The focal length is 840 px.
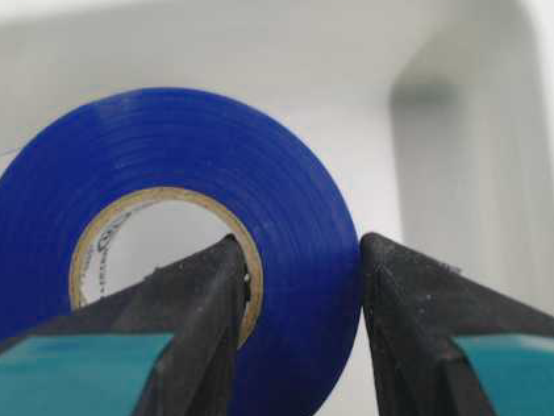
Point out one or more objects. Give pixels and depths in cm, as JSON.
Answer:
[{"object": "blue tape", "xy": [170, 154], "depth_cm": 14.2}]

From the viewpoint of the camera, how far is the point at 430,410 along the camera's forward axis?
3.67 inches

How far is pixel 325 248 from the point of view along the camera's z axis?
0.144 meters

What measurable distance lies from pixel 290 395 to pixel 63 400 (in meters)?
0.069

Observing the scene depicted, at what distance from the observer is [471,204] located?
0.638 ft

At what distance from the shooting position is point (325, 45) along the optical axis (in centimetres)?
19.4

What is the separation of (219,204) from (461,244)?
0.075 m

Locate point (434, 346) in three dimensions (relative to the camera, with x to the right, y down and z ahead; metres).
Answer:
(0.018, 0.016, 0.095)

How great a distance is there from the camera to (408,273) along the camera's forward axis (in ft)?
0.425

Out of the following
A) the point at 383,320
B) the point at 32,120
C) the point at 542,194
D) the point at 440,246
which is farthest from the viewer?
the point at 32,120

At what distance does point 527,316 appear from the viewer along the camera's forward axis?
0.110 m

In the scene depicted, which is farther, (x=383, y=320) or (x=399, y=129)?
(x=399, y=129)

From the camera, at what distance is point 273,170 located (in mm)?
143

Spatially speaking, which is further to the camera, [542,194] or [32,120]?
[32,120]

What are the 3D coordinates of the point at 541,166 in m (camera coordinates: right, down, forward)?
(0.050, -0.008, 0.160)

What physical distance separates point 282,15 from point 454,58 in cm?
4.0

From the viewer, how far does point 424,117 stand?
7.97 inches
